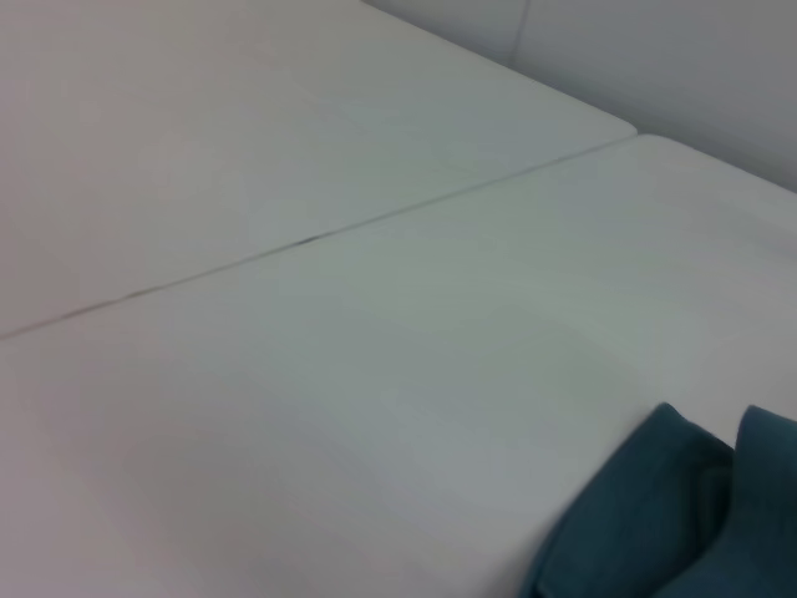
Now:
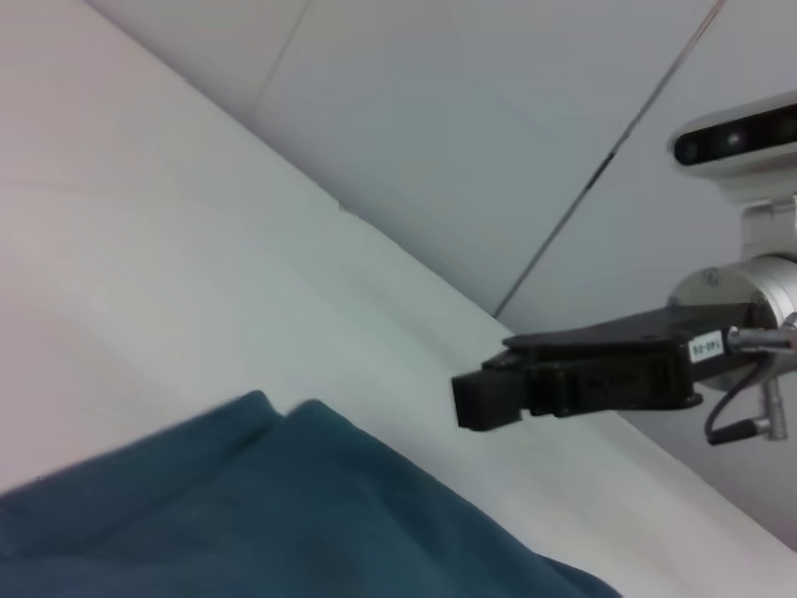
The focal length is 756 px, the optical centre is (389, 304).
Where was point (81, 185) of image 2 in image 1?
[401, 206]
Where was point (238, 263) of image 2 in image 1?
[563, 244]
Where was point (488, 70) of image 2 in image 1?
out of view
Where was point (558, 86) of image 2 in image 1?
out of view
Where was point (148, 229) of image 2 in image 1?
[472, 235]
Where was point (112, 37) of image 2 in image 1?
[370, 20]
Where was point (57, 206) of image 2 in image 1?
[391, 238]
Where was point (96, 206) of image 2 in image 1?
[421, 225]
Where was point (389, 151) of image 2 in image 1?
[683, 53]
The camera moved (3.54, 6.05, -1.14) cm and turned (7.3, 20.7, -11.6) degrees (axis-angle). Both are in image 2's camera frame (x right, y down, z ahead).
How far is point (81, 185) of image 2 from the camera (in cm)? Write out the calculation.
Match in image 1: (401, 206)
Lens distortion: small
With the camera's turn undone = (401, 206) rotated by (-7.3, -20.7, 11.6) degrees = (131, 276)
Parallax in y = 276 - 185 = 91 px
Pixels from centre = 276 - 304 = -28 px
Depth = (focal length × move down - pixels from centre × move ahead) / parallax = (756 × 6.05 - (-28) × (-1.14)) / 91 = (4573.8 - 31.92) / 91 = 4541.88 / 91 = 49.9 cm
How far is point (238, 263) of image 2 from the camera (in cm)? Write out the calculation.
Match in image 1: (563, 244)
Lens distortion: small
With the camera's turn undone = (563, 244) rotated by (-7.3, -20.7, 11.6) degrees = (286, 349)
Parallax in y = 349 - 263 = 86 px
Pixels from centre = 349 - 304 = 45 px
Depth = (focal length × move down - pixels from centre × move ahead) / parallax = (756 × 6.05 - 45 × (-1.14)) / 86 = (4573.8 - (-51.3)) / 86 = 4625.1 / 86 = 53.8 cm
